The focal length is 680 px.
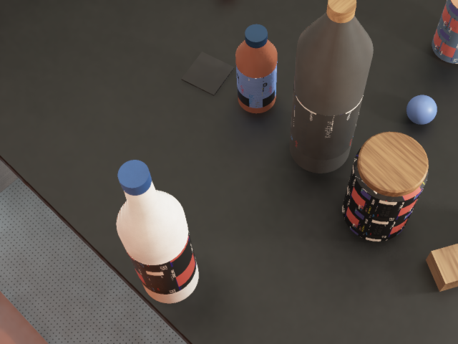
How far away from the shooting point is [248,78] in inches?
37.41

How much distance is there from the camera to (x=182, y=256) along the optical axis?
78.3 cm

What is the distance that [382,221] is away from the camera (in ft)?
2.825

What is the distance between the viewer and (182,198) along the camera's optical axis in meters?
0.967

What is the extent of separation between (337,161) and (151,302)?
0.321m

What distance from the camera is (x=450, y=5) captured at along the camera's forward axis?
966mm

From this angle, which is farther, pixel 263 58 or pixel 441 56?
pixel 441 56

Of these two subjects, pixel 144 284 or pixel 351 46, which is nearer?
pixel 351 46

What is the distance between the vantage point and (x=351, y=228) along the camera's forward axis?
0.926 m

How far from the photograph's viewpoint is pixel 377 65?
1058 millimetres

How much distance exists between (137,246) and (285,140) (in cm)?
35.2

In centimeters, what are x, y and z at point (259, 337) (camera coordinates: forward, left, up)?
(87.4, -3.9, -21.1)

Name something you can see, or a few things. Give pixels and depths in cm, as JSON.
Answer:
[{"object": "jar", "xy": [384, 185], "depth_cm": 79.5}, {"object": "bottle", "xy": [256, 70], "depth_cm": 93.2}]

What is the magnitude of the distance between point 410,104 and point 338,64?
267 mm

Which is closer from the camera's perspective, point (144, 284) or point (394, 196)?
point (394, 196)

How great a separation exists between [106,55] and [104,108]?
3.93 inches

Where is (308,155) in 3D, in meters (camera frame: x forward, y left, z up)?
(0.940, -0.109, 0.023)

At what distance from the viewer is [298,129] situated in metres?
0.904
